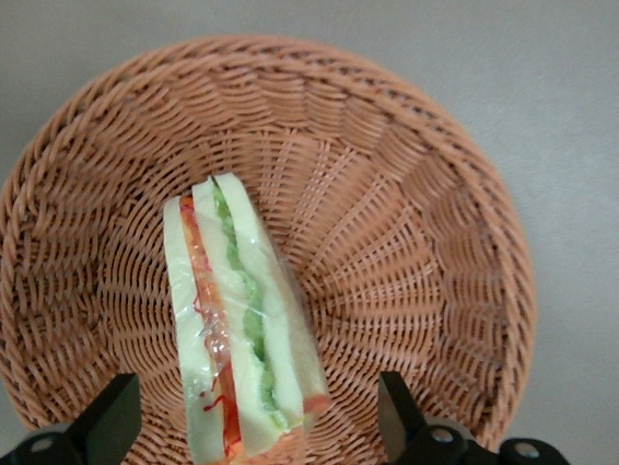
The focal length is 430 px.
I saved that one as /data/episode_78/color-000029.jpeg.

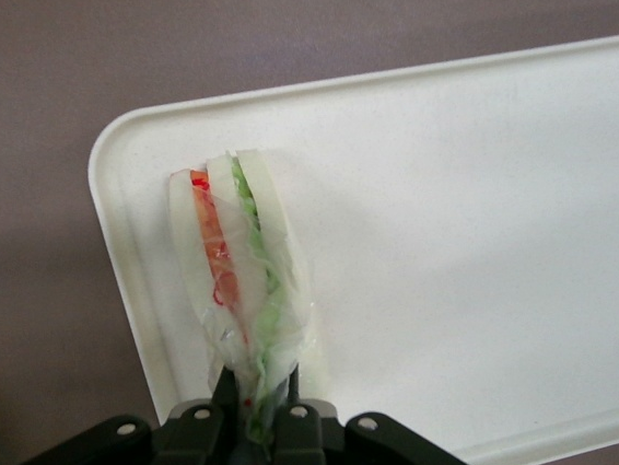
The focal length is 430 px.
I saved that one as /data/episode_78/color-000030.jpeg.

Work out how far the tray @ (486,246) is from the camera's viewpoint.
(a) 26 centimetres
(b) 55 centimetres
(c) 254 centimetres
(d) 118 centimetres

(a) 26 centimetres

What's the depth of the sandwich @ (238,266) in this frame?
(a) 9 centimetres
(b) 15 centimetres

(b) 15 centimetres

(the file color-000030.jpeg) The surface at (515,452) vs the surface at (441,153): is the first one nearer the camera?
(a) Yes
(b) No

(b) No

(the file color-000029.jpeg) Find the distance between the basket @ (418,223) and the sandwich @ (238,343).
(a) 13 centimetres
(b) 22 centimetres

(a) 13 centimetres

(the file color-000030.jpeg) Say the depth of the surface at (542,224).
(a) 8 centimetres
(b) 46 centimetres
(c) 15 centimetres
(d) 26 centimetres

(d) 26 centimetres

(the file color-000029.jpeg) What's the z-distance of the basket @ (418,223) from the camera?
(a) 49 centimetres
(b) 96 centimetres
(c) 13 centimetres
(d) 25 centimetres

(d) 25 centimetres

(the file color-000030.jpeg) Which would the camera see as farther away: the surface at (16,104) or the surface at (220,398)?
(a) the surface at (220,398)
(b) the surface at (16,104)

(b) the surface at (16,104)

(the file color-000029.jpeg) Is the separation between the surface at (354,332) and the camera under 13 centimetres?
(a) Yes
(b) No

(b) No

